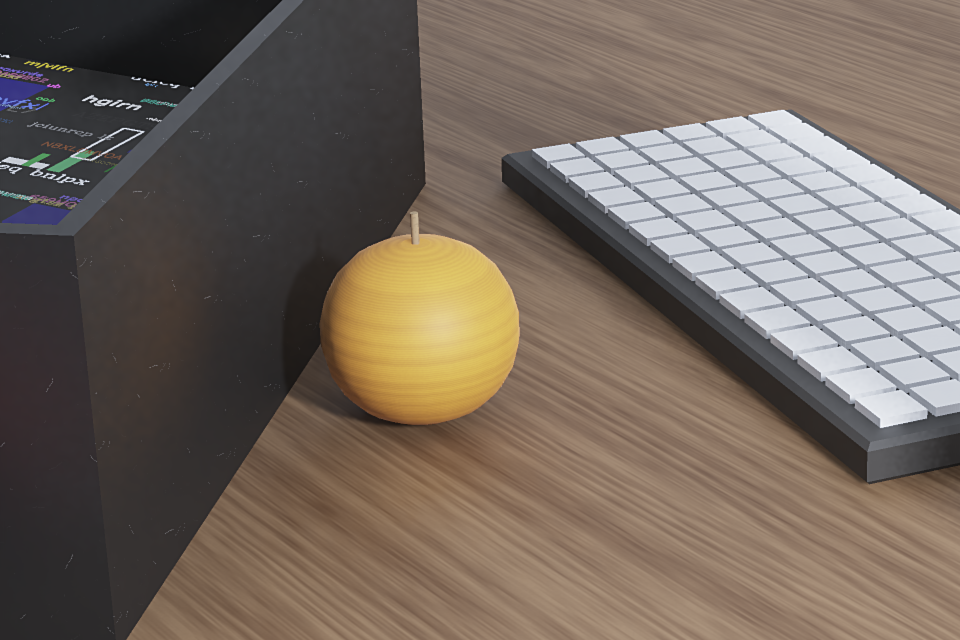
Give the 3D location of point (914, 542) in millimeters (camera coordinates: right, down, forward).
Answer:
(124, 64, 730)

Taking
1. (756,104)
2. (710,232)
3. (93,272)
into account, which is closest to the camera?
(93,272)

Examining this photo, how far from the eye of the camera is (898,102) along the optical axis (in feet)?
3.630

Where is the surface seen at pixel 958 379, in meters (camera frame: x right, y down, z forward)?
(0.149, 0.019, 0.797)

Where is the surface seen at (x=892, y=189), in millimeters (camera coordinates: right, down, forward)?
(154, -49, 955)

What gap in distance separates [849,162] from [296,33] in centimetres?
25.3

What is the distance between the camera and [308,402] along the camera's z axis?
83.6 centimetres

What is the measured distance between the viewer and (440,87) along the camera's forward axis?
1151mm

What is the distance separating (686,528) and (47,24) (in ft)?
1.349

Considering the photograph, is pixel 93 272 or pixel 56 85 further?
pixel 56 85

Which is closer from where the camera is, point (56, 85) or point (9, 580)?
point (9, 580)

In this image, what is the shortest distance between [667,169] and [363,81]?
133 mm

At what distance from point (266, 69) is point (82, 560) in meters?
0.193

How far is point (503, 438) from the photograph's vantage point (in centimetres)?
80.5

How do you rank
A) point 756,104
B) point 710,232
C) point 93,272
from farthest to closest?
point 756,104 > point 710,232 > point 93,272

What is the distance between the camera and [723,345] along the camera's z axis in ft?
2.772

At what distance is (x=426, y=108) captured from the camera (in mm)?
1124

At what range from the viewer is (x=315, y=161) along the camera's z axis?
0.865 meters

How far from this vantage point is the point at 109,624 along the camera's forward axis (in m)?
0.685

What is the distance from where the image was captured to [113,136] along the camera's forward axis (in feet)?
2.964

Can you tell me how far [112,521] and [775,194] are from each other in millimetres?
358

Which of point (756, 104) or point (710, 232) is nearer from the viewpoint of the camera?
point (710, 232)

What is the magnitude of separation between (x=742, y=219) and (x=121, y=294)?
0.317m
